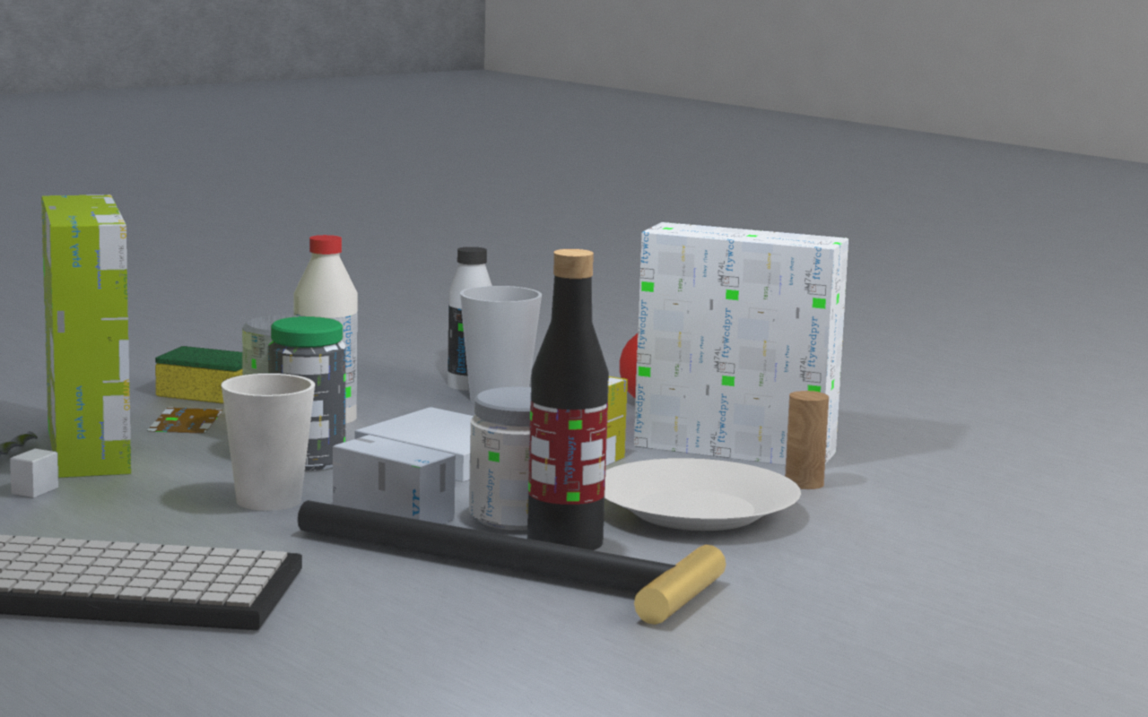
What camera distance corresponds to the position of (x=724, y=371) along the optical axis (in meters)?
1.869

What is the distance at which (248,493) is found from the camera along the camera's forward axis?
5.550 feet

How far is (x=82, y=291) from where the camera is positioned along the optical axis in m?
1.734

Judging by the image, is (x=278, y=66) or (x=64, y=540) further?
(x=278, y=66)

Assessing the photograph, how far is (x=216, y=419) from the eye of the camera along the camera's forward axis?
1.963m

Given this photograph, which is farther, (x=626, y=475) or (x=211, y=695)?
(x=626, y=475)

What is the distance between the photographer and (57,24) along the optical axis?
4607 millimetres

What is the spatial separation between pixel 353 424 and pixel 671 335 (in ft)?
1.042

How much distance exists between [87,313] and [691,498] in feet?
1.735

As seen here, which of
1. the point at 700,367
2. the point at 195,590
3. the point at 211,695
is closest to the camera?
the point at 211,695

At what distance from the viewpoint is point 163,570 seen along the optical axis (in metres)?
1.496

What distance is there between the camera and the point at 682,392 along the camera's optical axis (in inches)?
74.26

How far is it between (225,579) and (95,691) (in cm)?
17.9

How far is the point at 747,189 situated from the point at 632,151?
475 mm

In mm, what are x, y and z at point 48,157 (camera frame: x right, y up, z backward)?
(-915, 351, -3629)

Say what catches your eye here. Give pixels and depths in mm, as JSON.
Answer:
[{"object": "plate", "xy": [699, 492], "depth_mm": 1764}, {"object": "cylinder", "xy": [806, 438], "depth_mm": 1786}]

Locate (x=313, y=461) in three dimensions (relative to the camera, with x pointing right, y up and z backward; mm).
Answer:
(-225, -89, -1801)

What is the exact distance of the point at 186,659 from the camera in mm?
1375
